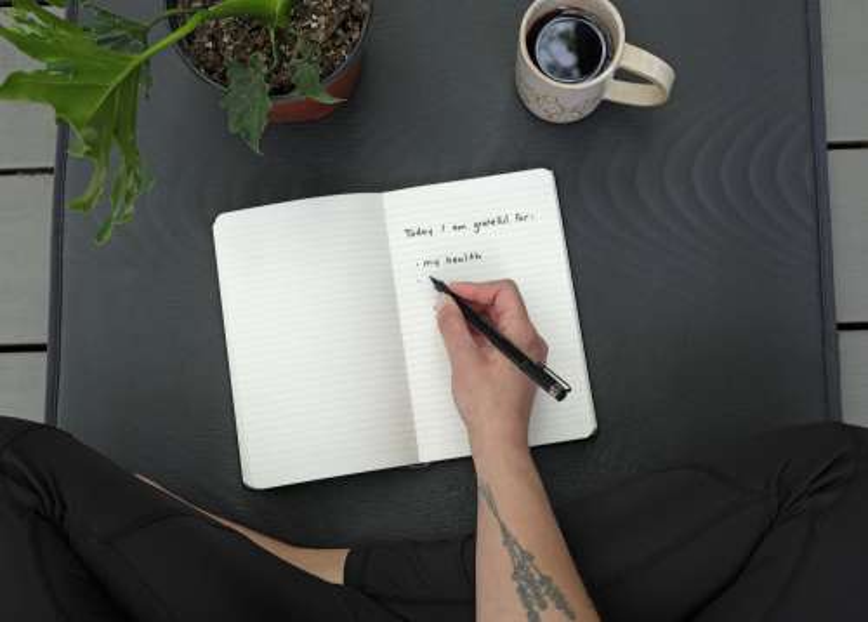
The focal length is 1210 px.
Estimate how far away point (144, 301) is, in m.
0.960
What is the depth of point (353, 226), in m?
0.947
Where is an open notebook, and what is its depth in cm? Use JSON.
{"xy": [381, 320], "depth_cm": 94.6}
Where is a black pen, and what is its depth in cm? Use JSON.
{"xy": [509, 348], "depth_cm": 90.8}
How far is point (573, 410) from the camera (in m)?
0.939
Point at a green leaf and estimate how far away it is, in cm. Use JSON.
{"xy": [247, 99], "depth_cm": 79.2}
